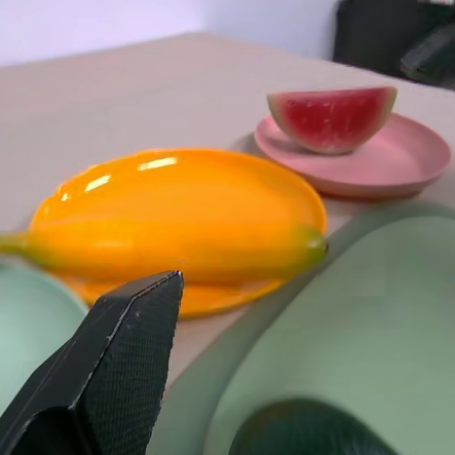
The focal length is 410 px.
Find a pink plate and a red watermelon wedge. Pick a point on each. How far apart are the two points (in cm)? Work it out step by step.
Pink plate: pixel (367, 160), depth ≈ 40.4 cm
Red watermelon wedge: pixel (331, 116), depth ≈ 37.8 cm
Difference across the image ≈ 5.3 cm
Depth difference = 40.4 − 37.8 = 2.6 cm
Distance = √(difference across the image² + depth difference²) = √(5.3² + 2.6²) = 5.9 cm
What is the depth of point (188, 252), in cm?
23.5
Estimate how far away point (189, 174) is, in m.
0.35
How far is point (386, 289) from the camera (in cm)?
25.2
